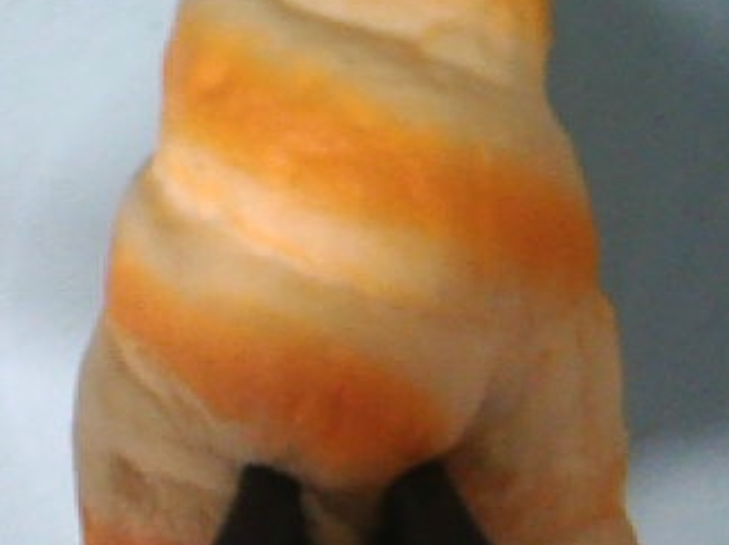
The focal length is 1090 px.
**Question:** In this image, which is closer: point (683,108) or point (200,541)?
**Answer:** Point (200,541).

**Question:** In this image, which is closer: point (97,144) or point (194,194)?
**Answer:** Point (194,194).

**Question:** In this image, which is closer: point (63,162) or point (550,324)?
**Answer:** Point (550,324).

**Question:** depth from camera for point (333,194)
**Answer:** About 0.113 metres.

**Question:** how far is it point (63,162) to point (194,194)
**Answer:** About 0.056 metres.

